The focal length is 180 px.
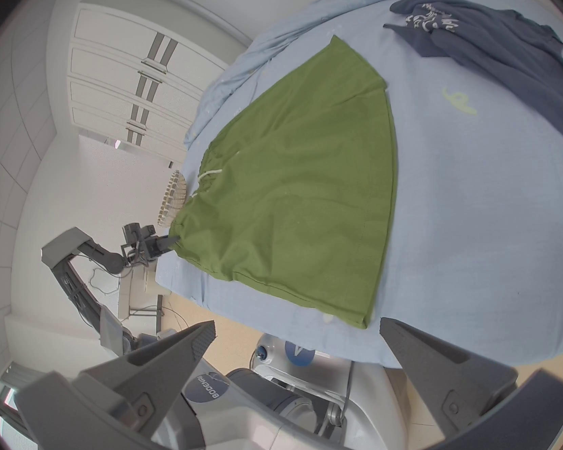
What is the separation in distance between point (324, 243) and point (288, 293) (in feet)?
0.22

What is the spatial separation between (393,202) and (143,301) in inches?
136.39

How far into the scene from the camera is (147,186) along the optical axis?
2.24m

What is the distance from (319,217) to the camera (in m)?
0.19

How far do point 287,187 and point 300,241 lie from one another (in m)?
0.08

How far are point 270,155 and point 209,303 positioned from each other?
304 mm

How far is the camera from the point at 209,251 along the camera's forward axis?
1.038 feet

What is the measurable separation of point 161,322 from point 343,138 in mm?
3739

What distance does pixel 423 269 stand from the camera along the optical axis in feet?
0.35

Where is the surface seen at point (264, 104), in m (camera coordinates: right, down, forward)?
(-0.046, -0.295, 0.385)

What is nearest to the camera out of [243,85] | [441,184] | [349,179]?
[441,184]

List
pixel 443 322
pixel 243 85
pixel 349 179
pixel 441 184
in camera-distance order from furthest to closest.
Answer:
pixel 243 85 > pixel 349 179 > pixel 441 184 > pixel 443 322

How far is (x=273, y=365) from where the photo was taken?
15.60 inches

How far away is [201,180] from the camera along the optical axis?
486 millimetres

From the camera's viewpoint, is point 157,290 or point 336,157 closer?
point 336,157

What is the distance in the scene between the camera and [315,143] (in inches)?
7.99

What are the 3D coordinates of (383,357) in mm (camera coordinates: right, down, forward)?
(81, 106, 104)

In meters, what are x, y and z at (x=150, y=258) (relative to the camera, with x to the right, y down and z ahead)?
(-0.334, 0.079, 0.383)

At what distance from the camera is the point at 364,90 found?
18.1 centimetres

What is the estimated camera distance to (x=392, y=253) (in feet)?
0.41

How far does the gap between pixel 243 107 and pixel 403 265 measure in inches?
25.25

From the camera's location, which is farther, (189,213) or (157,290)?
(157,290)

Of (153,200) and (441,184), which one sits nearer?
(441,184)
